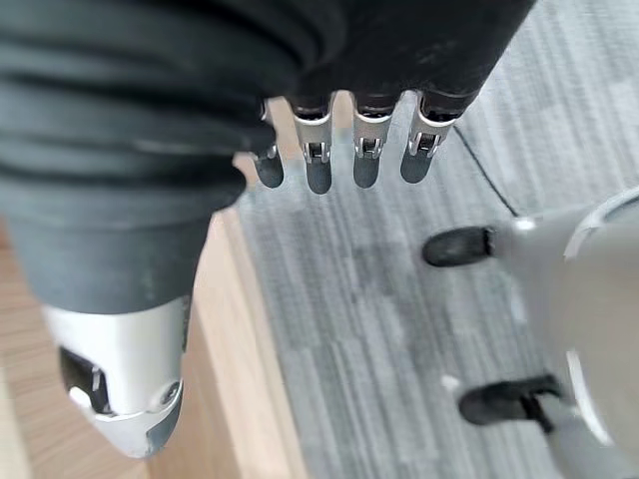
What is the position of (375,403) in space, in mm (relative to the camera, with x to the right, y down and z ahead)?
(142, 295, 614)

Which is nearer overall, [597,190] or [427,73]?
[427,73]

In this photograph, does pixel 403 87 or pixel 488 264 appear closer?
pixel 403 87

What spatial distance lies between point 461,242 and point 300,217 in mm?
308

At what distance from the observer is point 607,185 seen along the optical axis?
509mm

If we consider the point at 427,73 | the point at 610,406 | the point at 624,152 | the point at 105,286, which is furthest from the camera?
the point at 624,152

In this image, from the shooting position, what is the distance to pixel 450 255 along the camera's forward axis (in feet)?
1.830

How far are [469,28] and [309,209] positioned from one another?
22.77 inches

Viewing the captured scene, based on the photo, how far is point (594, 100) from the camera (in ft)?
1.682

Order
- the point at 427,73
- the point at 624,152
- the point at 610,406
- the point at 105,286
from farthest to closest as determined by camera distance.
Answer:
the point at 624,152 → the point at 610,406 → the point at 427,73 → the point at 105,286

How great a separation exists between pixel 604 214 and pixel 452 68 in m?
0.212

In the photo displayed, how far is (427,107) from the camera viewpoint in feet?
0.387

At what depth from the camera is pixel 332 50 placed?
64 mm

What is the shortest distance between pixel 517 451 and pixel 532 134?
558 millimetres

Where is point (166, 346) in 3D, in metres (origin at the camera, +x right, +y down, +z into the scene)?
(-0.031, 0.021, 0.071)

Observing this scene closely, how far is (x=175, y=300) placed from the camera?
68 mm

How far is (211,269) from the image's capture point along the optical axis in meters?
0.626

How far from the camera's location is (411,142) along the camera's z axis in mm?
151

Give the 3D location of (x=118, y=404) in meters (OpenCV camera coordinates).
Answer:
(-0.042, 0.035, 0.071)

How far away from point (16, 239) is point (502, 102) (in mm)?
689

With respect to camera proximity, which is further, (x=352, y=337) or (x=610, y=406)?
(x=352, y=337)

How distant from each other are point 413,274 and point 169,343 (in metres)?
0.572

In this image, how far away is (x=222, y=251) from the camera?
61.9cm
